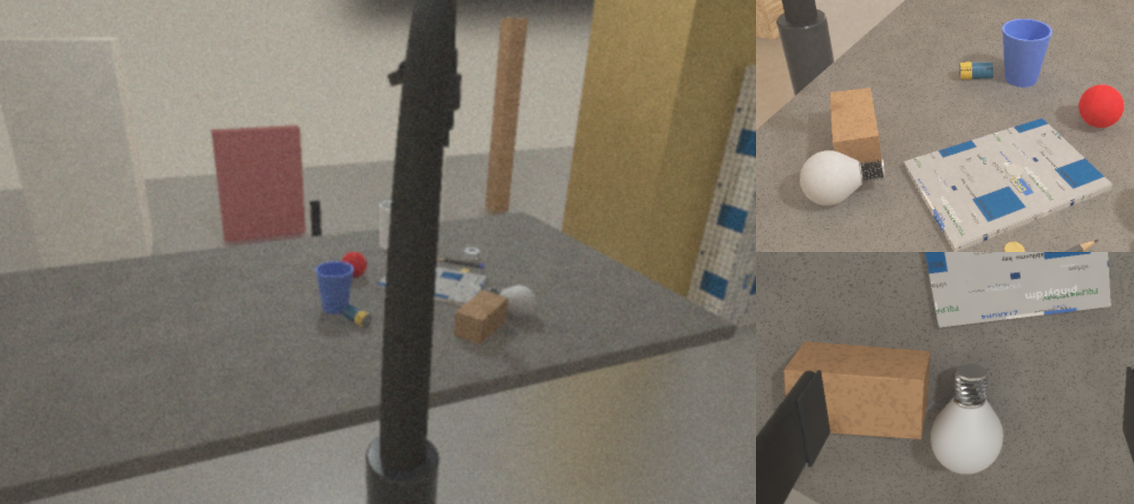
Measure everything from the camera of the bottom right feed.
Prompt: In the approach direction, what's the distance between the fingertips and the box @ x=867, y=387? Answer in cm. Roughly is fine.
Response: about 23 centimeters

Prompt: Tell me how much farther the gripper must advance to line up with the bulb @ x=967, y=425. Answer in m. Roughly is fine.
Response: about 0.24 meters

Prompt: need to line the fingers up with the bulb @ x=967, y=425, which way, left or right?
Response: left

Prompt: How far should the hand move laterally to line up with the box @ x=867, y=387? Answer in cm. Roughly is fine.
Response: 10 centimeters left

